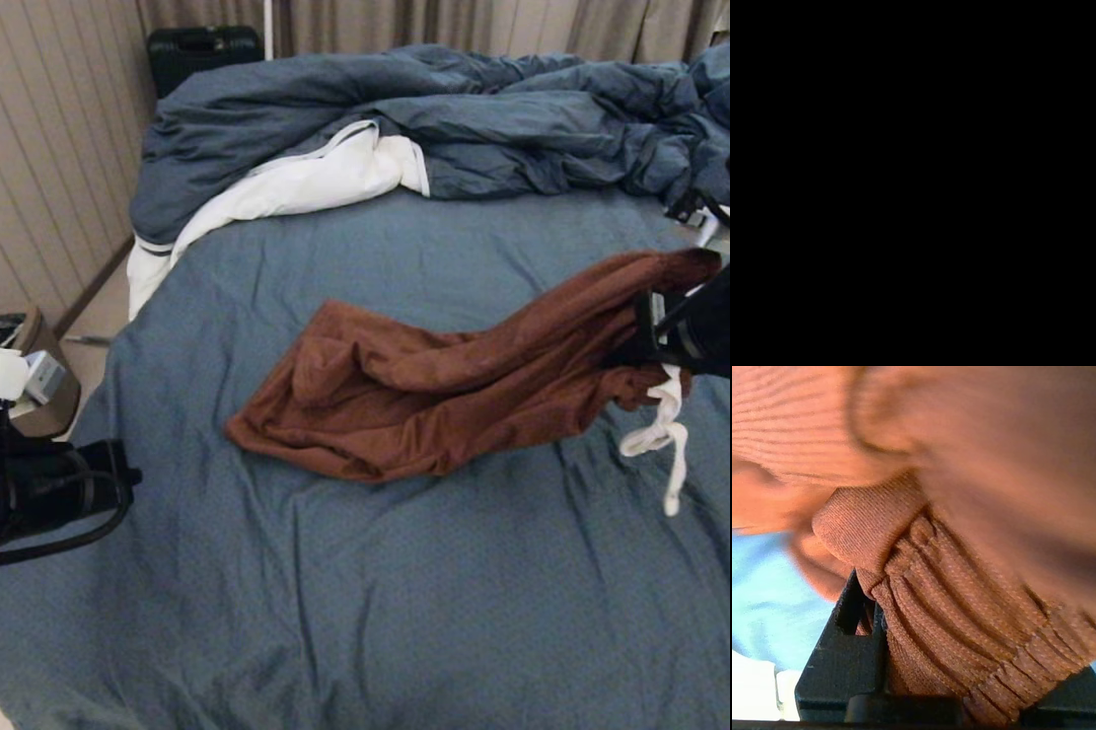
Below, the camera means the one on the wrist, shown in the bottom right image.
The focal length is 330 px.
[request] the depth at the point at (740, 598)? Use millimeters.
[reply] 338 mm.
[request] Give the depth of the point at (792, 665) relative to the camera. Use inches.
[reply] 14.2 in.
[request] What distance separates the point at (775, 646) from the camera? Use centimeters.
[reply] 35.1 cm.
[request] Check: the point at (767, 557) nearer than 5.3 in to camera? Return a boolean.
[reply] False
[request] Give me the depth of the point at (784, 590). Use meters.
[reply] 0.317 m.
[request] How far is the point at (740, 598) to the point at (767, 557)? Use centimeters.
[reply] 6.8 cm.
